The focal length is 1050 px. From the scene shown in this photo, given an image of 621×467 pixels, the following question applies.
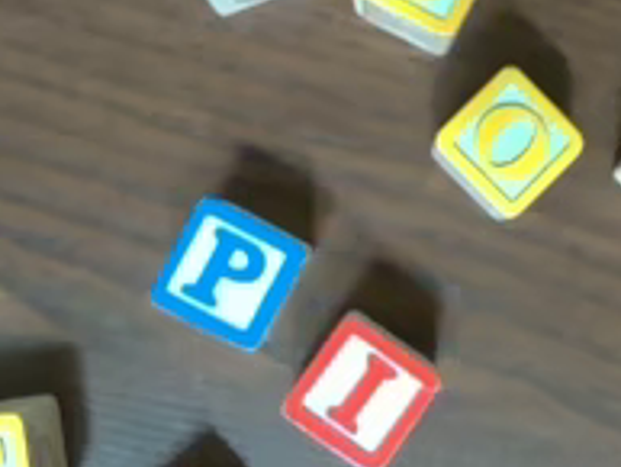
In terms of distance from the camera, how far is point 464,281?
0.299 meters

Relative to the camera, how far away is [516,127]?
26.8cm

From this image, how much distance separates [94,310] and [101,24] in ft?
0.261

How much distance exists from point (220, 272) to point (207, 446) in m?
0.058

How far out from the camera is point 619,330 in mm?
295

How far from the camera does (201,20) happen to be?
12.00 inches

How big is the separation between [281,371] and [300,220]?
43mm

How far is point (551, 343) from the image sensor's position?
29.7 centimetres

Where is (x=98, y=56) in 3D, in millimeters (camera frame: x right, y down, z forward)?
(-57, -50, 306)

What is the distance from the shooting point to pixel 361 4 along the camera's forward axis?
286 millimetres

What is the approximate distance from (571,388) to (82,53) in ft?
0.548

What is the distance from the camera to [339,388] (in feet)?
0.888

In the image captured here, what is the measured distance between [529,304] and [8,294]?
0.472 ft

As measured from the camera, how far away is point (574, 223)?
29.6 centimetres

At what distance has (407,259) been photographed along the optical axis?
30.0 centimetres

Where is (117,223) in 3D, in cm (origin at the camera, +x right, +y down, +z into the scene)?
(-5.1, -0.3, 30.5)

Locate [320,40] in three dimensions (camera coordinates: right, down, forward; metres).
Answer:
(0.004, -0.055, 0.302)
